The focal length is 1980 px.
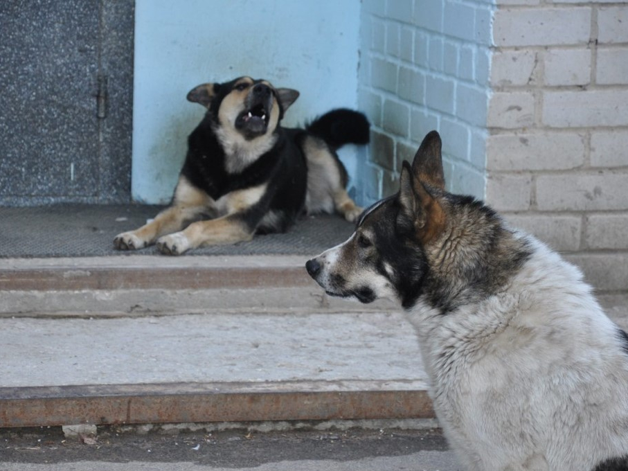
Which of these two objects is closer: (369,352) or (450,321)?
(450,321)

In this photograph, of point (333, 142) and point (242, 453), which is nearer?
point (242, 453)

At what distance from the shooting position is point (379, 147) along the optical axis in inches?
565

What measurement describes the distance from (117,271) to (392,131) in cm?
314

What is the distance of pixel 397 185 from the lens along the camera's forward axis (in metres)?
13.6

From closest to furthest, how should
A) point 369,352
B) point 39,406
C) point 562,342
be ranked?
1. point 562,342
2. point 39,406
3. point 369,352

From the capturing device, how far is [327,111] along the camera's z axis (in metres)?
14.9

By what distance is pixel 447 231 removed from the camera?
7134 mm

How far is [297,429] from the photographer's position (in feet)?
30.6

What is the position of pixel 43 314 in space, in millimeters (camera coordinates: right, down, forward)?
(-1538, 450, 11223)

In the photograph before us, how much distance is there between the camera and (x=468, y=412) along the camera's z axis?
270 inches

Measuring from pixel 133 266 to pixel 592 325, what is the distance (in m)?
5.27

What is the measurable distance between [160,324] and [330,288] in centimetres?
365

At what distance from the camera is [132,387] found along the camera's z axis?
913cm

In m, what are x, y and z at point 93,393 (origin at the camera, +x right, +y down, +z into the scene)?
(-1.00, 0.71, 8.95)

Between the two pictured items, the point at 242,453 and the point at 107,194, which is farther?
the point at 107,194

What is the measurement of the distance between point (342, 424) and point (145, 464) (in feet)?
4.19

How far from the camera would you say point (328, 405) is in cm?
927

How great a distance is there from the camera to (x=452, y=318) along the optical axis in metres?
7.10

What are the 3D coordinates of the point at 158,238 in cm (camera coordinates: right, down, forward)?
(-100, 2, 1272)

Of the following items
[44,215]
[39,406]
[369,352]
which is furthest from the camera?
[44,215]

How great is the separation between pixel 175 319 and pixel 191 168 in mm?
2572

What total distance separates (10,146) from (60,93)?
0.52 meters
